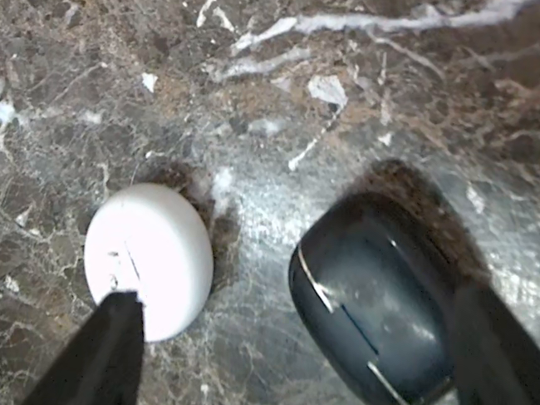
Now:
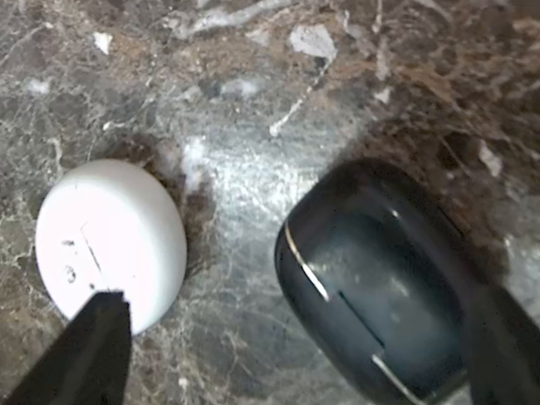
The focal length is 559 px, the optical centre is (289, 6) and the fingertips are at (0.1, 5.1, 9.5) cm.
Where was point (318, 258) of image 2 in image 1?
[325, 277]
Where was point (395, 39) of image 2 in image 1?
[397, 91]
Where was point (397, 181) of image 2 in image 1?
[395, 214]
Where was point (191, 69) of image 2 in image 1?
[223, 108]
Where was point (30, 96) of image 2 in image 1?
[84, 125]
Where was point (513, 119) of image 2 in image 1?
[495, 164]
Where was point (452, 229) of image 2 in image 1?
[441, 259]
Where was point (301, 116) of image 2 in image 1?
[316, 154]
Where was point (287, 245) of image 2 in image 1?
[300, 265]
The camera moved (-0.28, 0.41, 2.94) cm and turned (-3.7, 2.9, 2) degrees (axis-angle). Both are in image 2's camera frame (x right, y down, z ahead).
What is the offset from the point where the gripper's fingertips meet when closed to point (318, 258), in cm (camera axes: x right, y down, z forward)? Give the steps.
Same point in image 1: (325, 277)
Lens distortion: small, but non-square pixels can throw off triangulation
Estimated depth ≈ 13.6 cm
Right of the camera ≈ 0.7 cm
Down from the camera ≈ 5.7 cm
From the fingertips = (right, down, depth) − fingertips = (0.7, 5.7, 13.6) − (0.1, 5.1, 9.5) = (0.6, 0.6, 4.1) cm
Would closing now pinch that exact spot? no
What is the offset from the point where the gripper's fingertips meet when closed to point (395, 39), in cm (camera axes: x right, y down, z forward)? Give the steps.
Same point in image 1: (397, 91)
Lens distortion: small
Corrected for the turn = (397, 91) rotated by (3.7, -2.9, -2) degrees = (369, 51)
Shift in x = 369 − 395 = -26 px
Pixels from centre = 369 − 289 = 80 px
Depth = (focal length × move right − pixels from centre × move ahead) ÷ shift = (559 × (-0.28) − 80 × 2.94) ÷ (-26) = (-156.52 − 235.2) ÷ (-26) = -391.72 ÷ (-26) = 15.1 cm
Right of the camera = (x − centre x) × depth ÷ focal length = (395 − 289) × 15.1 ÷ 559 = 2.9 cm
Down from the camera = (y − centre y) × depth ÷ focal length = (39 − 6) × 15.1 ÷ 559 = 0.9 cm
From the fingertips = (right, down, depth) − fingertips = (2.9, 0.9, 15.1) − (0.1, 5.1, 9.5) = (2.8, -4.2, 5.6) cm
Would closing now pinch that exact spot? no
